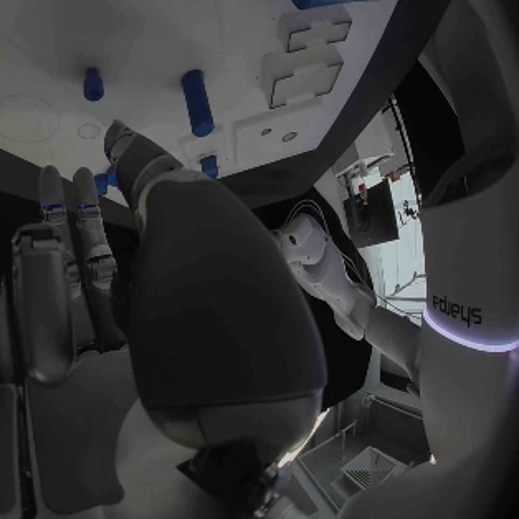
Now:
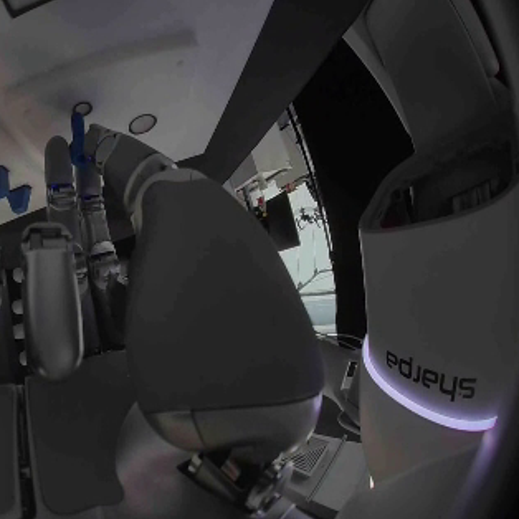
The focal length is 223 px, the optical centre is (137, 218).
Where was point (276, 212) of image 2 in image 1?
[377, 201]
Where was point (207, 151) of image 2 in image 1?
[320, 146]
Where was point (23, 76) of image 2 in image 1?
[248, 116]
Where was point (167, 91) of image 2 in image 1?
[306, 121]
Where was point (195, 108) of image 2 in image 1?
[317, 125]
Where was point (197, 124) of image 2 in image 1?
[316, 133]
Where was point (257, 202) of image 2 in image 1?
[358, 189]
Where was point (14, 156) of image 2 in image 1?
[224, 150]
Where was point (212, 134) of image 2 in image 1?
[324, 137]
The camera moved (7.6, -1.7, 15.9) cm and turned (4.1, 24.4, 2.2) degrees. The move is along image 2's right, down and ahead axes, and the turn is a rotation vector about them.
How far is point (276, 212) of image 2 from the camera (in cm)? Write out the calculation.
In image 1: (377, 201)
Lens distortion: too large to triangulate
Depth ~ 159.5 cm
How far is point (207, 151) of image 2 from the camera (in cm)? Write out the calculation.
In image 1: (320, 146)
Lens distortion: too large to triangulate
Depth ~ 27.6 cm
